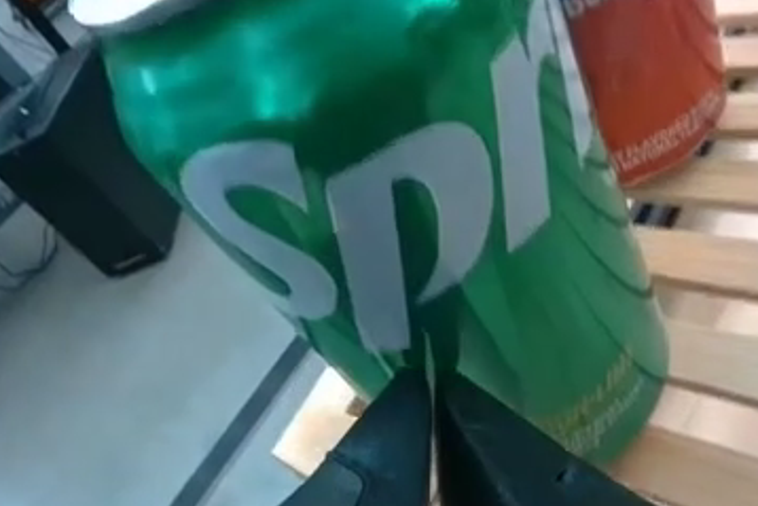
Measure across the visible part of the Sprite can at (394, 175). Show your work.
Real size ≈ 5.8 cm
Endpoints: (224, 247), (583, 96)
Size in the image = sqrt((583 - 224)^2 + (247 - 96)^2) = 389 px
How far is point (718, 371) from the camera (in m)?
0.146
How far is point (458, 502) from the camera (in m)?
0.086
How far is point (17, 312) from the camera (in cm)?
254.9
